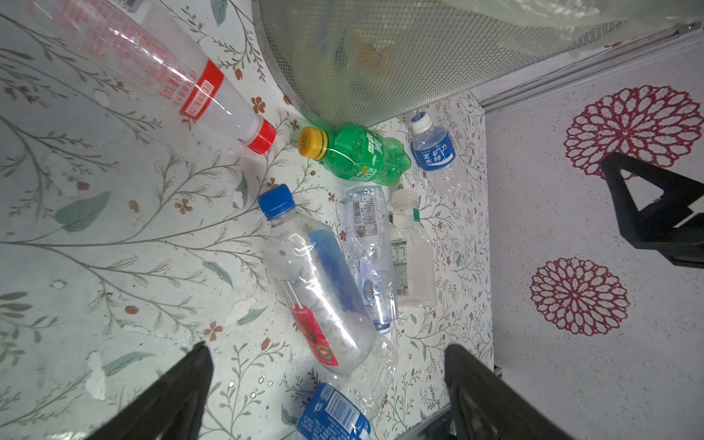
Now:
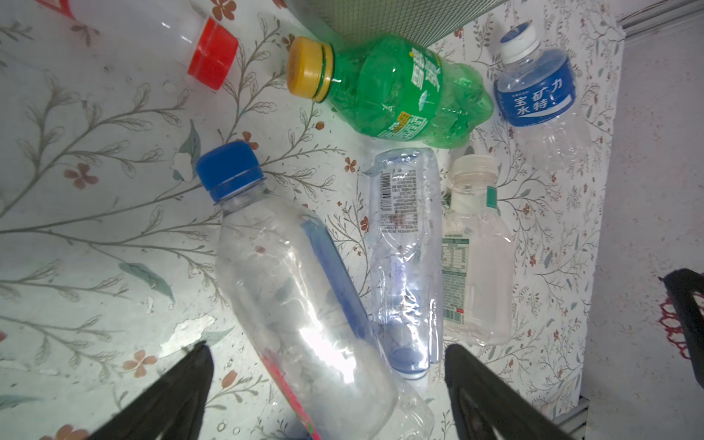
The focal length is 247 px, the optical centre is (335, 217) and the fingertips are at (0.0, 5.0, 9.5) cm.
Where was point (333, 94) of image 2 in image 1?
[326, 156]
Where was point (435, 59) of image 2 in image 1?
[378, 138]
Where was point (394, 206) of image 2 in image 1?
[363, 220]
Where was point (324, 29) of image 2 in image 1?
[314, 117]
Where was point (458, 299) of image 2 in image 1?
[403, 280]
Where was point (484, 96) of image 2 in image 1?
[405, 156]
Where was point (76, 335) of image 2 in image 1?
[177, 310]
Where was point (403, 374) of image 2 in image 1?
[375, 331]
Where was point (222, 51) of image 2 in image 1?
[268, 135]
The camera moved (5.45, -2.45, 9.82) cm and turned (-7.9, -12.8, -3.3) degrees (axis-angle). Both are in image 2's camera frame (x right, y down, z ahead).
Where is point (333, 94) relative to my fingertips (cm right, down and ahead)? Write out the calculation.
Match in image 1: (326, 156)
Lens distortion: small
Corrected for the turn = (326, 156) rotated by (7.9, 12.8, 3.3) degrees = (388, 118)
Shift in x = 388 - 333 = 55 px
Pixels from centre = 388 - 335 = 53 px
Depth = (focal length × move right - pixels from centre × move ahead) / shift = (247 × 5.45 - 53 × 9.82) / 55 = (1346.15 - 520.46) / 55 = 825.69 / 55 = 15.0 cm
Right of the camera ≈ -0.1 cm
Down from the camera ≈ -7.1 cm
Offset = (right, down, depth) - fingertips = (-0.1, -7.1, 15.0) - (0.0, 5.0, 9.5) = (-0.1, -12.1, 5.5) cm
Is that point where the fingertips would close? no
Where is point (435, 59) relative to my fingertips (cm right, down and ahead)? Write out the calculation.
Match in image 1: (378, 138)
Lens distortion: small
Corrected for the turn = (378, 138) rotated by (7.9, 12.8, 3.3) degrees = (449, 96)
Shift in y = 96 - 59 = 37 px
Pixels from centre = 96 - 217 = -121 px
Depth = (focal length × move down - pixels from centre × move ahead) / shift = (247 × (-2.45) - (-121) × 9.82) / 37 = (-605.15 - (-1188.22)) / 37 = 583.07 / 37 = 15.8 cm
Right of the camera ≈ 6.5 cm
Down from the camera ≈ -9.5 cm
Offset = (right, down, depth) - fingertips = (6.5, -9.5, 15.8) - (0.0, 5.0, 9.5) = (6.5, -14.5, 6.3) cm
Is that point where the fingertips would close? no
